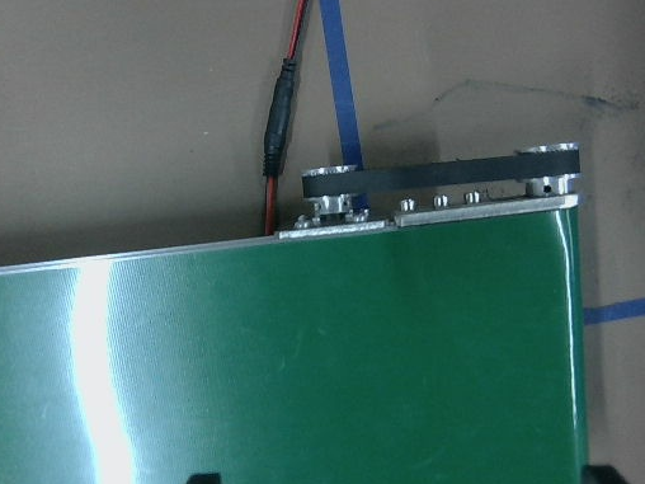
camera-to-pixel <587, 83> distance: 0.303 meters
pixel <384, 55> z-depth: 0.304 meters
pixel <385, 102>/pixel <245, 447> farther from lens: pixel <385, 102>
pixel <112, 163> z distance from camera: 0.314 meters
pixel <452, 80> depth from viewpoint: 0.305 meters
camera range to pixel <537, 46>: 0.301 meters
